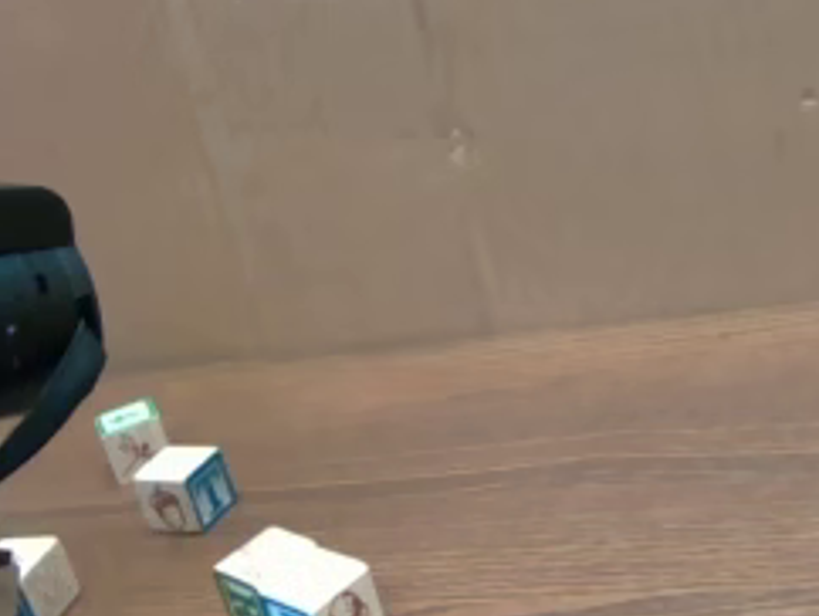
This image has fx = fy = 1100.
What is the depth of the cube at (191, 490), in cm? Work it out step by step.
Actual span: about 4.5 cm
Opposite edges: (137, 490), (235, 490)
Span in the image = 235 - 137 = 98 px
Distance from the camera = focal length * actual span / span in the image = 1100 * 4.5 / 98 = 50.5 cm
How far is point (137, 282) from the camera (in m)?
0.691
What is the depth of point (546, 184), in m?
0.614
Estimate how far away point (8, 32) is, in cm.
62.7
